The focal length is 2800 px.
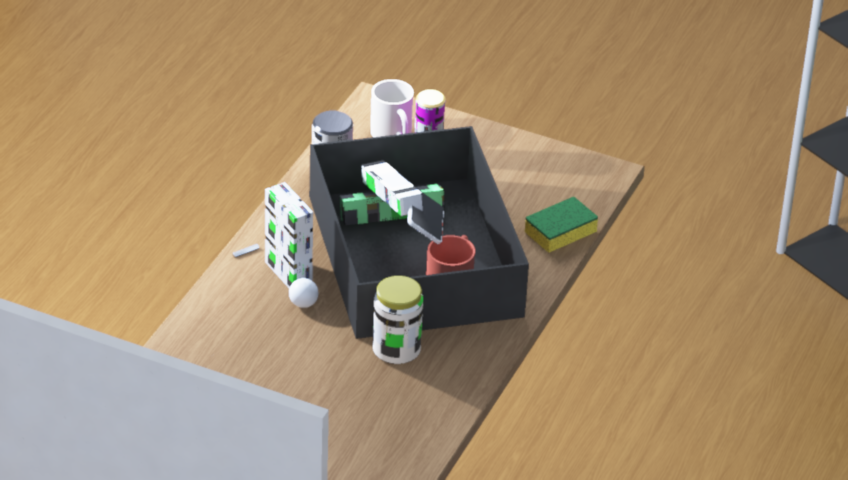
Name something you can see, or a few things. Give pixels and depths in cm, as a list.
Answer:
- sponge (561, 224): 500.6 cm
- jar (397, 320): 468.3 cm

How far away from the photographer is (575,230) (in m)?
5.01

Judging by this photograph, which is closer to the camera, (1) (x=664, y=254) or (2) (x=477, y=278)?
(2) (x=477, y=278)

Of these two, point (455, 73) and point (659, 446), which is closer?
point (659, 446)

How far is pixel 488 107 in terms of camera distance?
688.1 cm

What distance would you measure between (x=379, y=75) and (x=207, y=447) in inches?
119.85

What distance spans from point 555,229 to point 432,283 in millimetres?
335

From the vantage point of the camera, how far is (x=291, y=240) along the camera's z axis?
482.0 cm

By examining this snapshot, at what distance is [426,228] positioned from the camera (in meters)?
4.84

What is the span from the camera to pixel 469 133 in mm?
5086

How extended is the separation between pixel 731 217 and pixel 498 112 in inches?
26.14

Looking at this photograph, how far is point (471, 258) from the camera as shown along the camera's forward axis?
4.83 meters

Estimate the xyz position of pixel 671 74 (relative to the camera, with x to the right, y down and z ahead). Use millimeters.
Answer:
(619, -414, 7018)

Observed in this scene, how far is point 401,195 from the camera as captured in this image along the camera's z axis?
487.3cm

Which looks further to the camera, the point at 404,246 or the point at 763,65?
the point at 763,65

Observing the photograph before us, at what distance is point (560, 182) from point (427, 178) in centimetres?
24.6

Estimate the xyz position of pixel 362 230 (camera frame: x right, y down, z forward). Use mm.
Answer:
(-110, -17, 5023)

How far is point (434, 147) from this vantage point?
5.09m
